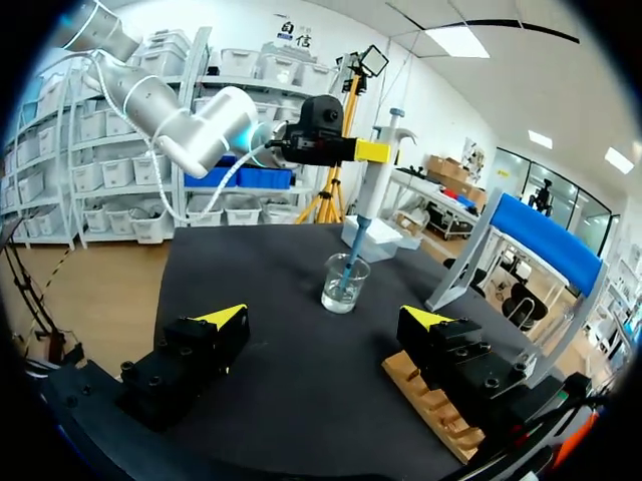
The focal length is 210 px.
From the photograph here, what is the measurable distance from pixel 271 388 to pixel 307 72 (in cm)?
182.1

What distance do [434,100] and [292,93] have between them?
2468 mm

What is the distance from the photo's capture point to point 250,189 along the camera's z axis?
1.532 metres

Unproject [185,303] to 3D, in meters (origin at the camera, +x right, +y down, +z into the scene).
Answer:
(-0.220, 0.108, 0.266)

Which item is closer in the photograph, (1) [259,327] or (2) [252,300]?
(1) [259,327]

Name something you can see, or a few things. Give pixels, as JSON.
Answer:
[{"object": "beaker", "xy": [345, 286]}]

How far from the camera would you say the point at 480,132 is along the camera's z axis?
345.2 cm

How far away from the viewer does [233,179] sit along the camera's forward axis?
4.743ft

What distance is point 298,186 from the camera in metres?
1.801

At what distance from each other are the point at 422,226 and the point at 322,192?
192.6 cm

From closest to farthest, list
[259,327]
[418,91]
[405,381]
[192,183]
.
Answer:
[405,381]
[259,327]
[192,183]
[418,91]

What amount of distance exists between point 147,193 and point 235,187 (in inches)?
35.19

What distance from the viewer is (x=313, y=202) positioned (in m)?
1.750

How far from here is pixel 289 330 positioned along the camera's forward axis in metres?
0.283

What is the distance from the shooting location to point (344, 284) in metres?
0.305

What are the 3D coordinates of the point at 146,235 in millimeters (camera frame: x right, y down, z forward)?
(-1385, 11, 1211)

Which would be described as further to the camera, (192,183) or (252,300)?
(192,183)

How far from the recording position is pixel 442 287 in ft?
1.180
